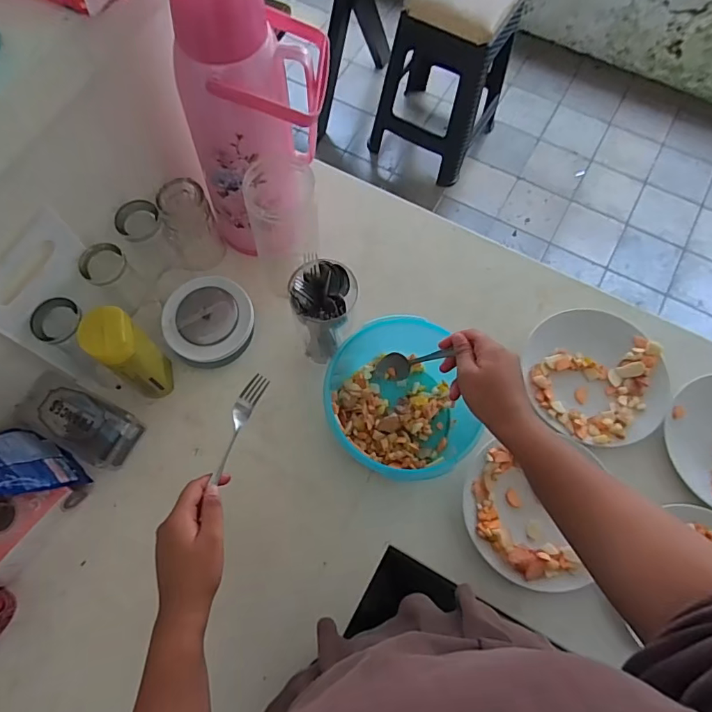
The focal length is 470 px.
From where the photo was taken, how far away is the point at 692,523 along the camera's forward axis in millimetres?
642

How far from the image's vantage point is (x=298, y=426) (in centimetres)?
66.9

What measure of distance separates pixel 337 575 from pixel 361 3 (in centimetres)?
168.8

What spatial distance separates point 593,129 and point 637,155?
180 mm

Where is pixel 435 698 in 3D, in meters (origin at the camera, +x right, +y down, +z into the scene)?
(0.041, 0.179, 0.241)

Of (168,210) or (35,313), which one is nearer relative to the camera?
(35,313)

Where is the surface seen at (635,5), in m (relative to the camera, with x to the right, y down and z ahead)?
(0.939, -1.186, 1.752)

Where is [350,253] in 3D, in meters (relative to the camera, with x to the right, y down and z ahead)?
(-0.014, -0.166, 0.783)

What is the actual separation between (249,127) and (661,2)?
72.76 inches

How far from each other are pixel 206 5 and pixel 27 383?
1.628ft

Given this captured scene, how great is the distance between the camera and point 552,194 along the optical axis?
175.6 cm

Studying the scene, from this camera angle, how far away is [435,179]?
172.1 cm

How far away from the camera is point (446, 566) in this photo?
2.043 feet

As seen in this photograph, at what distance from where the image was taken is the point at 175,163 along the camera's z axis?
662 millimetres

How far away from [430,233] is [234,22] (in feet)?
1.368

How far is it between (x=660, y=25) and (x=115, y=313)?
210.4cm

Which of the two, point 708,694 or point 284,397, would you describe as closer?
point 708,694

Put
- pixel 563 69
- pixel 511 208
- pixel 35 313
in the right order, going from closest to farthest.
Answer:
1. pixel 35 313
2. pixel 511 208
3. pixel 563 69

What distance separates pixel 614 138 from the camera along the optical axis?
1.837m

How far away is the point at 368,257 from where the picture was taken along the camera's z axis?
2.575 ft

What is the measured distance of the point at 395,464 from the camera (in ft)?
2.079

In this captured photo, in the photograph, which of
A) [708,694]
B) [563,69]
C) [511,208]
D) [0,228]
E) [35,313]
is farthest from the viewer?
[563,69]

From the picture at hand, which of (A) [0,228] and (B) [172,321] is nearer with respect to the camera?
(A) [0,228]
